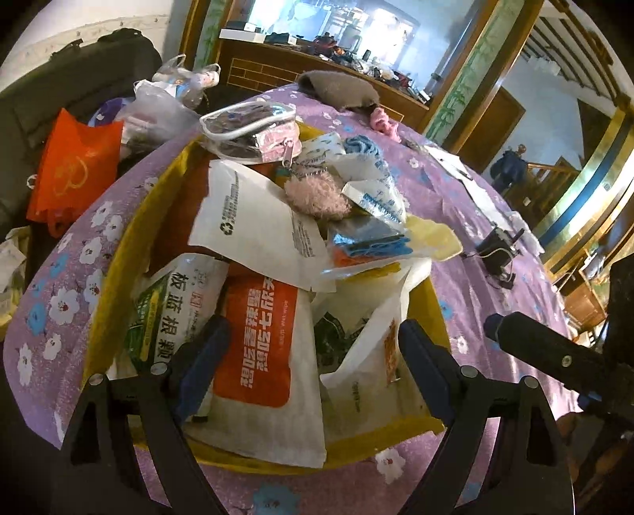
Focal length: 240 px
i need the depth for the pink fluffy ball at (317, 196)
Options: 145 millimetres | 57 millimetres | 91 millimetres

145 millimetres

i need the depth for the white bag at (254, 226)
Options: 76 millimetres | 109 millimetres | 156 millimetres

109 millimetres

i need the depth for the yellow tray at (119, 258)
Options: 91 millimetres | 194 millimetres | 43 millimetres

91 millimetres

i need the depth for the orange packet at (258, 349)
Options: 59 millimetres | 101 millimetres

101 millimetres

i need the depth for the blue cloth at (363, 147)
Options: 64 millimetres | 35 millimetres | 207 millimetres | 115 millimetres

207 millimetres

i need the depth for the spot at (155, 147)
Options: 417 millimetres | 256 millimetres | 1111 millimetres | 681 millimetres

681 millimetres

